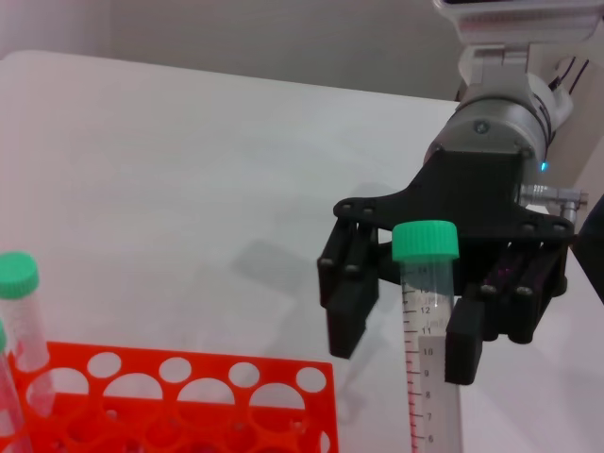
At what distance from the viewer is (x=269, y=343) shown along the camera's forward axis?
399 mm

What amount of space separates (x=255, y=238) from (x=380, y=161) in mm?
193

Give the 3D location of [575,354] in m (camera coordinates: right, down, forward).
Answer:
(0.208, 0.094, 0.434)

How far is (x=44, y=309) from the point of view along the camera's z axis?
1.296 feet

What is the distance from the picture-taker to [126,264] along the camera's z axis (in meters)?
0.439

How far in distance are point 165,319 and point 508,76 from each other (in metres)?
0.267

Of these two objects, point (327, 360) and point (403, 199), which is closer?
point (403, 199)

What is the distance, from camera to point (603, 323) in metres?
0.465

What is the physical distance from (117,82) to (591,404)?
0.563m

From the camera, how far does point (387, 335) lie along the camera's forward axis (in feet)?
1.381

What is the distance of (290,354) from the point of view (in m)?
0.394

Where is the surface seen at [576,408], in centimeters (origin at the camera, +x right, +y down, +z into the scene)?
(19.1, 12.2, 39.5)

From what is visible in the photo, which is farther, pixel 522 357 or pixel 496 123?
pixel 522 357

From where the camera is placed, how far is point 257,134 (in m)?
0.618

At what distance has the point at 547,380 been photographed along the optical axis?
410 millimetres

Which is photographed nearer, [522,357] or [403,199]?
[403,199]

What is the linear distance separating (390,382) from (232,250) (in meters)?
0.164

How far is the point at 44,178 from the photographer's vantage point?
1.659ft

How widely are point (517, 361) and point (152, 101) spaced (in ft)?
1.490

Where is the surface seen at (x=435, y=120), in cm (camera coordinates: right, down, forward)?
(17.0, -13.2, 70.2)

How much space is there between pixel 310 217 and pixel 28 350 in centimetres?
28.4
